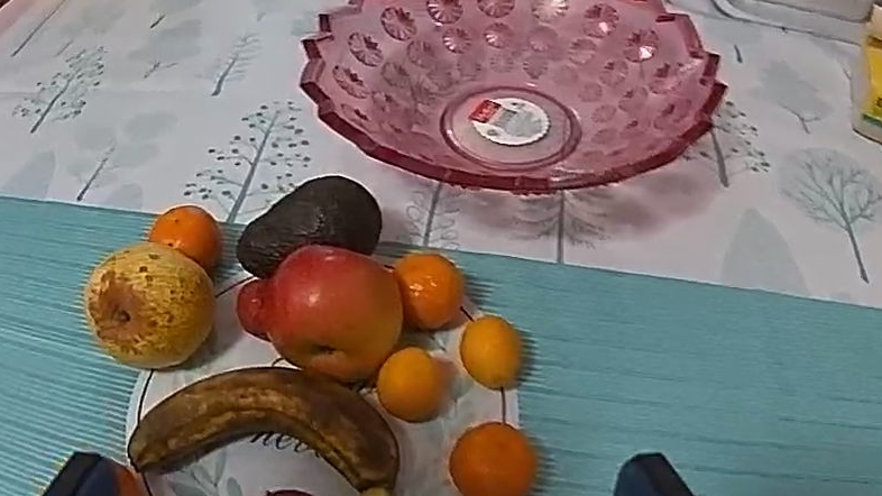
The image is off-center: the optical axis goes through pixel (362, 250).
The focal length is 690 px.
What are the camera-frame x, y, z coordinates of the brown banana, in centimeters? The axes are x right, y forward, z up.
(-6.5, 31.9, -6.5)
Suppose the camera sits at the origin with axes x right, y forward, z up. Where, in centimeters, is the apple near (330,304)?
(-1.7, 31.8, -1.6)
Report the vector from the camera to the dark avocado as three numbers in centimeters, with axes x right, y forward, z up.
(-1.9, 36.2, 3.2)
